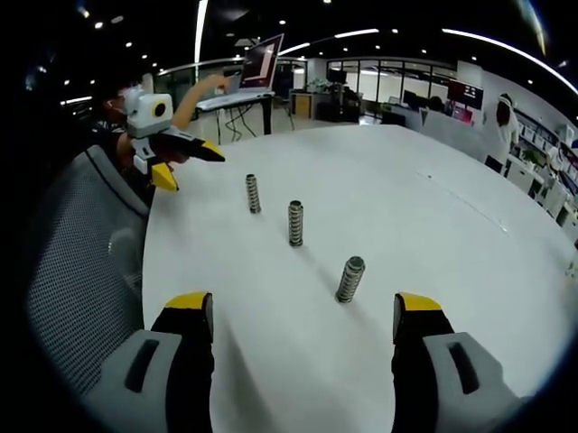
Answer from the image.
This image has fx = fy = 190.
Estimate how far point <190, 245> lies from point <448, 204> in the physical scene.
~46 centimeters
Looking at this photo, would you say point <270, 176> is nearer to the camera than point <190, 245>?
no
I'm trying to tell which is farther from the camera, point <388, 133> or point <415, 155>.
point <388, 133>
Check which of point <448, 204> and point <391, 97> is farther from the camera.
point <391, 97>
For the log: distance between point <415, 155> and point <388, 133>?
~29 centimeters
